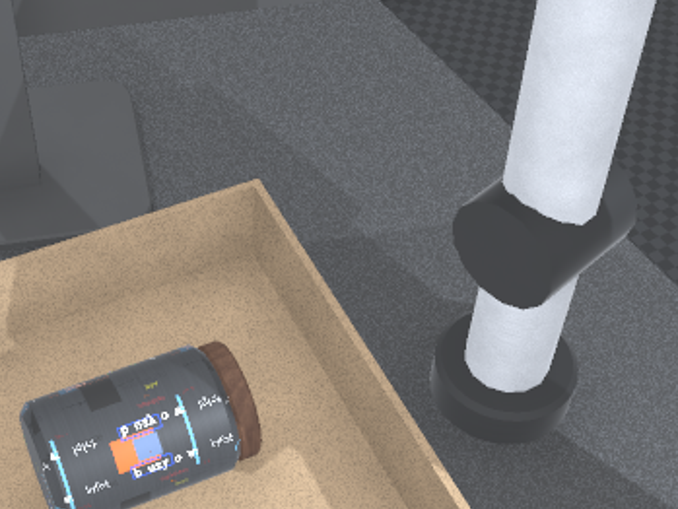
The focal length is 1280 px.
Query: the depth at point (35, 185)? In inches, please.
Result: Around 38.4 inches.
Query: Tell me the distance between the camera and the jar located at (140, 432). In inches, please.
Result: Around 29.6 inches.
Query: Which has the lower depth value, point (173, 234) or point (482, 224)?
Result: Point (482, 224).
Query: Give me the depth of point (220, 467). In inches, please.
Result: Around 30.8 inches.
